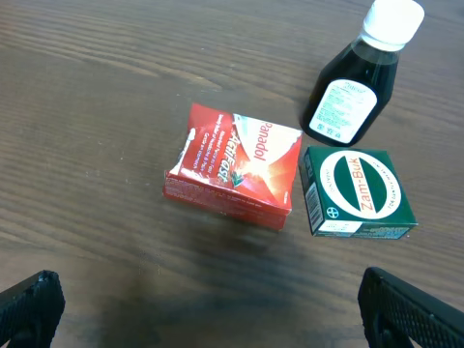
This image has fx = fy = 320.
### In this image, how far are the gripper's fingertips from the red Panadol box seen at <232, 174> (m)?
0.118

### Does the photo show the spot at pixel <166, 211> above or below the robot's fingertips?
above

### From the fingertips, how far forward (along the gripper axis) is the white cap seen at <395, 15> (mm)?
139

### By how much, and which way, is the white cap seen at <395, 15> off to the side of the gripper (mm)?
116 to the right

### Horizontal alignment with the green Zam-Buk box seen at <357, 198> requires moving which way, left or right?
right

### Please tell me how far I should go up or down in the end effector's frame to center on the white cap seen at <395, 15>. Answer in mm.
76 up

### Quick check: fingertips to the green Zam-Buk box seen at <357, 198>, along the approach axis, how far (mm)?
112

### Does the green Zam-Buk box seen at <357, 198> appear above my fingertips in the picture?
yes

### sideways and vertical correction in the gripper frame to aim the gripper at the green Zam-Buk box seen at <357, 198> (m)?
0.104 to the right and 0.035 down

